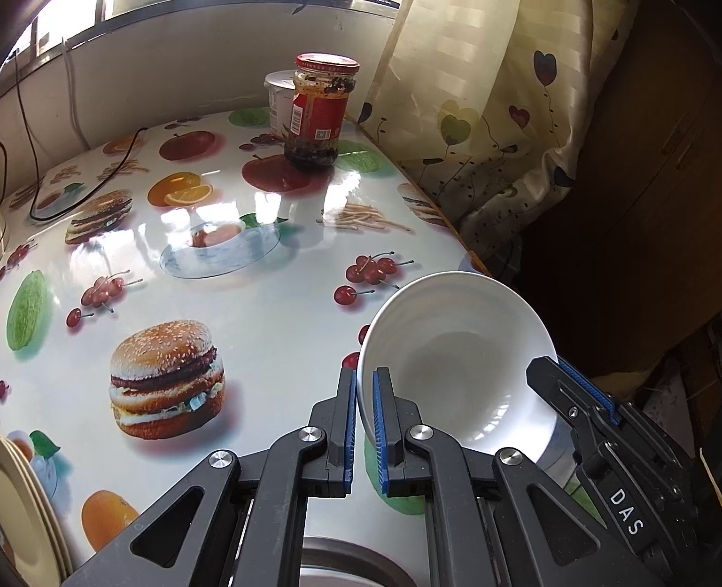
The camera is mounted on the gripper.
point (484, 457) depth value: 68 millimeters
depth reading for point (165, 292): 192 millimeters
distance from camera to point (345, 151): 361 millimeters
